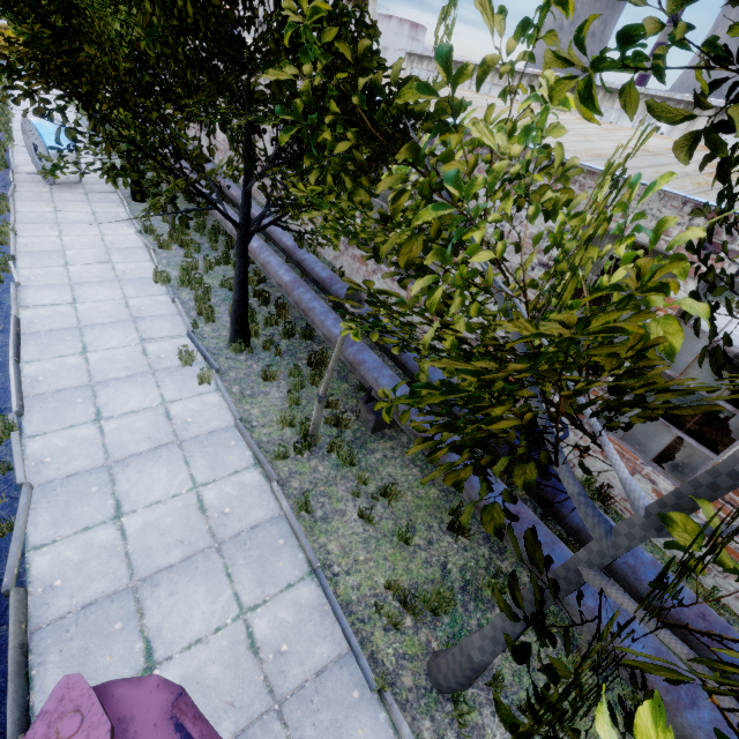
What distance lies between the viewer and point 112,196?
13953 mm

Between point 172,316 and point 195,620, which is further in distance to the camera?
point 172,316

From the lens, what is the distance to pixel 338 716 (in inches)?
158

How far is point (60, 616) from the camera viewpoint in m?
4.21

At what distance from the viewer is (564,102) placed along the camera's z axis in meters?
1.59

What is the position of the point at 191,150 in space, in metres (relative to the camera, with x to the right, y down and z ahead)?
(-3.05, -3.74, 6.31)

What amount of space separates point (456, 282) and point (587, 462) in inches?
278

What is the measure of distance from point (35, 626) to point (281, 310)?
7.22 meters

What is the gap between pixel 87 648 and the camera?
4039mm

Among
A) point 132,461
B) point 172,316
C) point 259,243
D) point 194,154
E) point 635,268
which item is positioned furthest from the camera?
point 259,243

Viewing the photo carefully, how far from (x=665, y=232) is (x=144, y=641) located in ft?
28.8

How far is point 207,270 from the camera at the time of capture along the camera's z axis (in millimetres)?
10859

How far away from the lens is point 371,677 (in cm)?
422

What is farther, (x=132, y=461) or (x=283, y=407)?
(x=283, y=407)

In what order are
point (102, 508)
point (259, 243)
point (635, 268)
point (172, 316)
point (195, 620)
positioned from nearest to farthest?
point (635, 268), point (195, 620), point (102, 508), point (172, 316), point (259, 243)

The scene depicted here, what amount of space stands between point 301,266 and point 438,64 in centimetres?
915

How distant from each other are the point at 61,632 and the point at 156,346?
5.32m

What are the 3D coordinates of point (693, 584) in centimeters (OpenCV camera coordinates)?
(539, 358, 614)

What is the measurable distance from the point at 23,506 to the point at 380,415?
5.33 metres

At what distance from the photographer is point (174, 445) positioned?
622cm

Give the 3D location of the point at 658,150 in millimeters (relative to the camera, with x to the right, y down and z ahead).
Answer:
(6119, -4629, 7816)

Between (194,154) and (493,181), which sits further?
(194,154)

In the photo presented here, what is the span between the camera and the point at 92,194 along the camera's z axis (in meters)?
13.8
